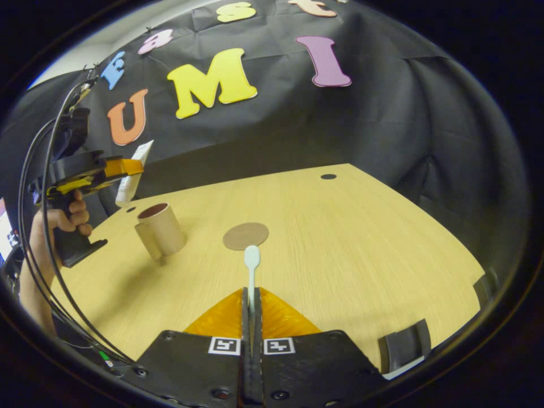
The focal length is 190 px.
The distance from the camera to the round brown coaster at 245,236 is 0.336 meters.
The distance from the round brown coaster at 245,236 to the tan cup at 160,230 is 0.165 meters.
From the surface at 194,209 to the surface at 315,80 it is 0.654 meters.
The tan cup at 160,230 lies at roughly 0.285 meters from the camera.
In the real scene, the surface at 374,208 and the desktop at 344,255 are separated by 0.164 meters, point to point.
